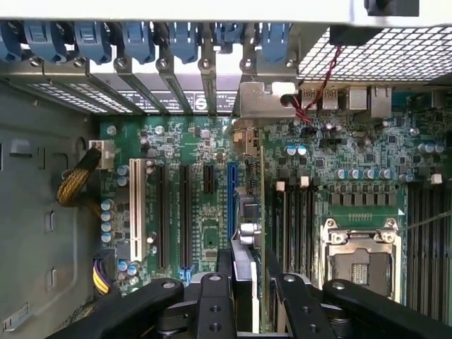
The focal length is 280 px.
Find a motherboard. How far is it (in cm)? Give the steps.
Pixel: (204, 176)
Endpoints: (102, 197), (408, 197)
Size in pixels = 408 − 102 = 306 px
Actual size ≈ 27.2 cm
Depth = focal length × actual size ÷ size in pixels = 280 × 27.2 ÷ 306 = 24.9 cm
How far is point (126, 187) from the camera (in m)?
0.24
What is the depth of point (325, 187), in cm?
24.7
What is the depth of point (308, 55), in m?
0.16
